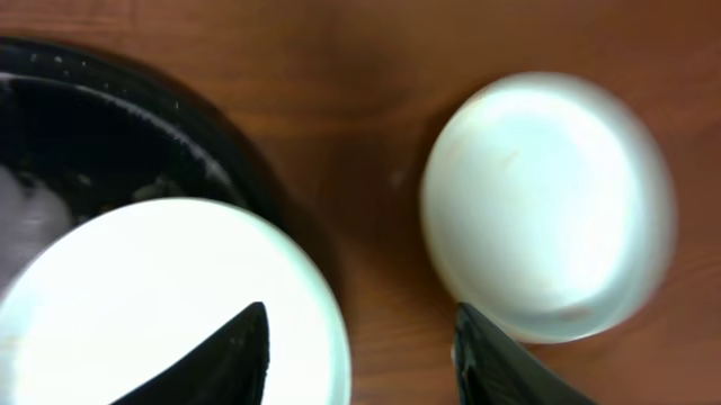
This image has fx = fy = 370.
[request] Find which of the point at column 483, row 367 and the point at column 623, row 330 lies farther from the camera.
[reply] The point at column 623, row 330.
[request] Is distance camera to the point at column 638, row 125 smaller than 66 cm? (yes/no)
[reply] Yes.
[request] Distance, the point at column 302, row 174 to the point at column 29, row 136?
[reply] Approx. 16.6 cm.
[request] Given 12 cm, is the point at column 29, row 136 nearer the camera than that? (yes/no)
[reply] No.
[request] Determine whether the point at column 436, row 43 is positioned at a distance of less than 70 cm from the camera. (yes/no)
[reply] Yes.
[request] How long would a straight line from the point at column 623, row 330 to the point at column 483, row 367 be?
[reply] Approx. 27.8 cm.
